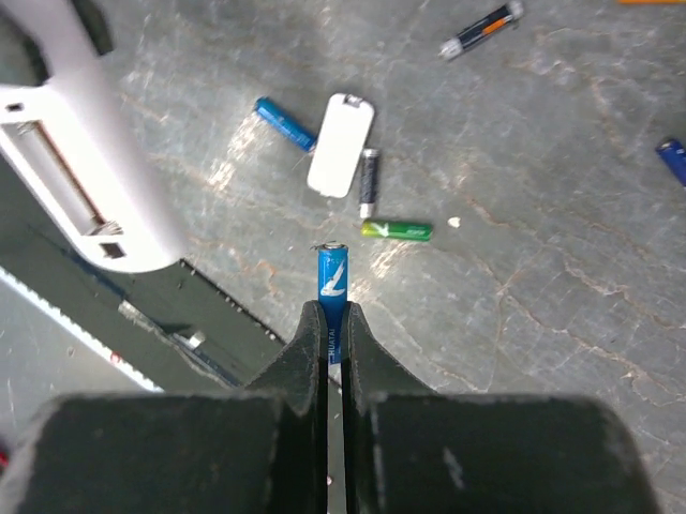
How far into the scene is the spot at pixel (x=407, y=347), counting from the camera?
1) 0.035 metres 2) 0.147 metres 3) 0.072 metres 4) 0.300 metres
4) 0.300 metres
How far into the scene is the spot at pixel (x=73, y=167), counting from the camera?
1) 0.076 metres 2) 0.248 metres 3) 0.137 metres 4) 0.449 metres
3) 0.137 metres
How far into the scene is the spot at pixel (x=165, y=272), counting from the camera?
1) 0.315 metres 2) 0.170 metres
1) 0.315 metres
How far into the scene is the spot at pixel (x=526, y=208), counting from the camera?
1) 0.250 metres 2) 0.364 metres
1) 0.250 metres
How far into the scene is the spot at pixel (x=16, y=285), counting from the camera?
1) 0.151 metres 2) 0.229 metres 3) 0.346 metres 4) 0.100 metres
3) 0.346 metres
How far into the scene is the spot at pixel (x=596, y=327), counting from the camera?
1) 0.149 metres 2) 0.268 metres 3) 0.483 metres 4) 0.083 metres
2) 0.268 metres
